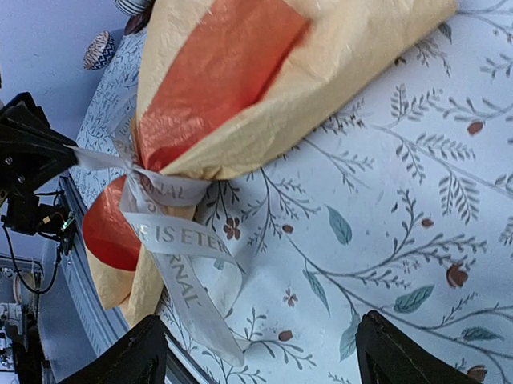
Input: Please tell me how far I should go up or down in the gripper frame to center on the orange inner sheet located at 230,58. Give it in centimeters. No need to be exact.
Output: 9 centimeters up.
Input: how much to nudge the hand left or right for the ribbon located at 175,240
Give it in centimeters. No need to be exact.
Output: 5 centimeters left.
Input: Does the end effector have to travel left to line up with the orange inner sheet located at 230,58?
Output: Yes.
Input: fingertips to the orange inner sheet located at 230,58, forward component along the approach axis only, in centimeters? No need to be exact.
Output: ~8 centimeters.
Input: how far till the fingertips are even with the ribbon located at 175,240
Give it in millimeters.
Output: ~61 millimeters.
